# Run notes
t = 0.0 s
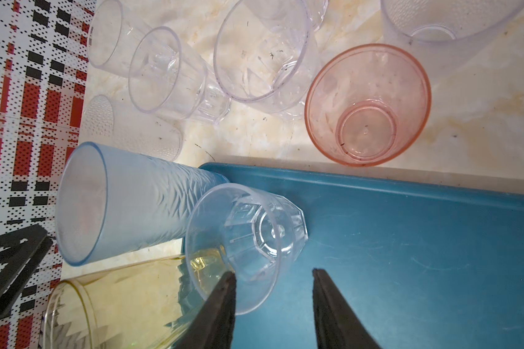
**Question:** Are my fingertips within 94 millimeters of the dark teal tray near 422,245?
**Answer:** Nope

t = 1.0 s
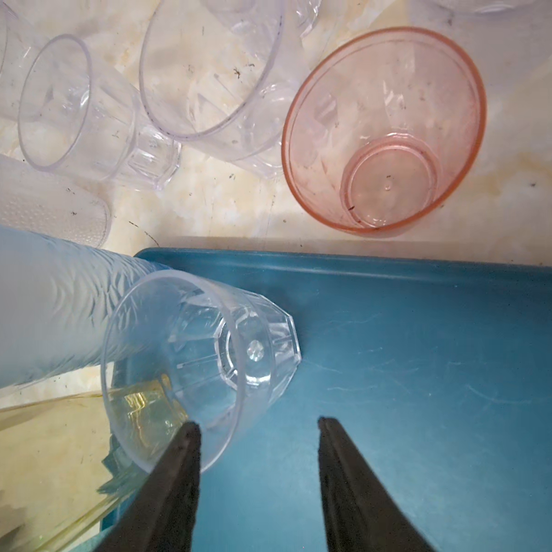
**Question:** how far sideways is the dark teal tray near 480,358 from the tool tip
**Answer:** 115 millimeters right

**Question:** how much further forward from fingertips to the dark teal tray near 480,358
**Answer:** 63 millimeters

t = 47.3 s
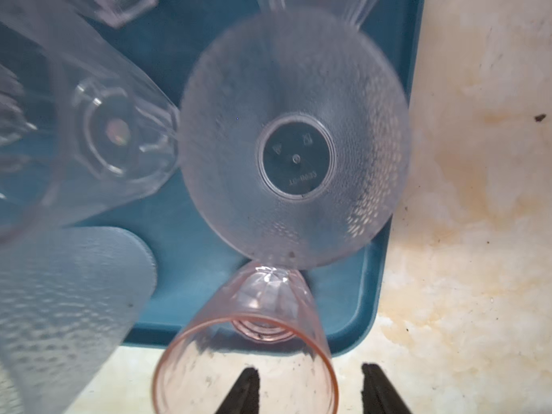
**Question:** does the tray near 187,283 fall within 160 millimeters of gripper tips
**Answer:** Yep

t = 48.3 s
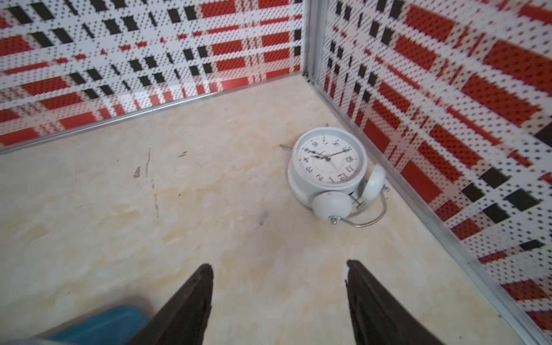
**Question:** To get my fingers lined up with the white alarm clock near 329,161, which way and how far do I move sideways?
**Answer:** 72 millimeters right

